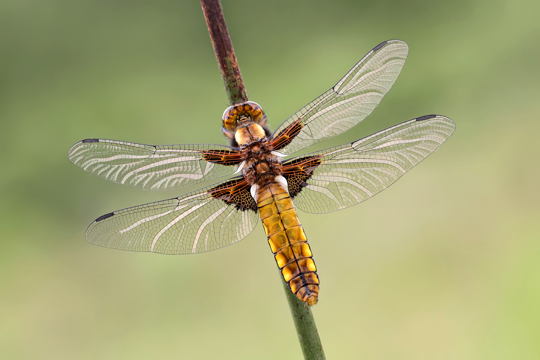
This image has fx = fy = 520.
Tell me how far into the scene the dragonfly at column 265, row 172 sits, measured from the camera. Use centimetres.
9.1 centimeters

